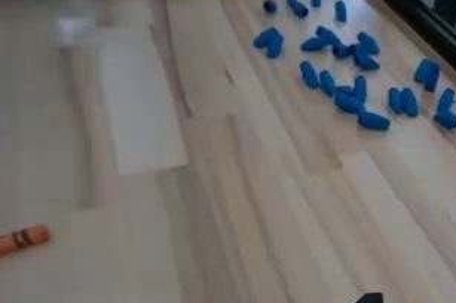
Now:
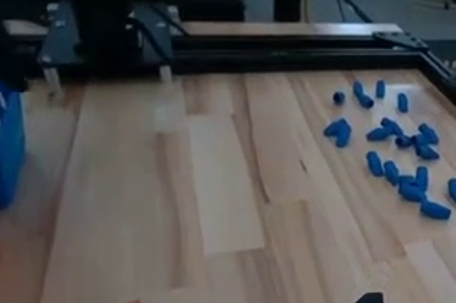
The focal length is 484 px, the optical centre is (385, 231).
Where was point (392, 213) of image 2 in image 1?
[328, 124]
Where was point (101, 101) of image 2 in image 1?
out of view
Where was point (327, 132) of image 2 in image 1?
[257, 43]
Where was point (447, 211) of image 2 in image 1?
[387, 122]
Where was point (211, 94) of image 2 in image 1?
[125, 3]
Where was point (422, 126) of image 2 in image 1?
[361, 35]
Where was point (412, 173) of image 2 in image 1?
[349, 83]
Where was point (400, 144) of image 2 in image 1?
[337, 55]
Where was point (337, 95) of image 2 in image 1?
[268, 4]
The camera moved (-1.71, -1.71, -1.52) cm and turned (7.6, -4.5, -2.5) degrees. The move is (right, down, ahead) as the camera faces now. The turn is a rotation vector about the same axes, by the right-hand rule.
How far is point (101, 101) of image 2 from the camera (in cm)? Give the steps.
Same point in image 1: out of view, so can't triangulate
Depth: about 46.7 cm
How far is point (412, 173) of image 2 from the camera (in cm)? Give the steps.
Same point in image 1: (349, 83)
Lens distortion: small
Corrected for the turn = (349, 83) rotated by (-7.6, 4.5, 2.5) degrees = (393, 151)
Disparity in y = 151 - 173 = -22 px
Pixels from centre = 151 - 231 = -80 px
Depth = (focal length * move down - pixels from centre * move ahead) / disparity = (484 * (-1.71) - (-80) * (-1.52)) / (-22) = (-827.64 - 121.6) / (-22) = -949.24 / (-22) = 43.1 cm
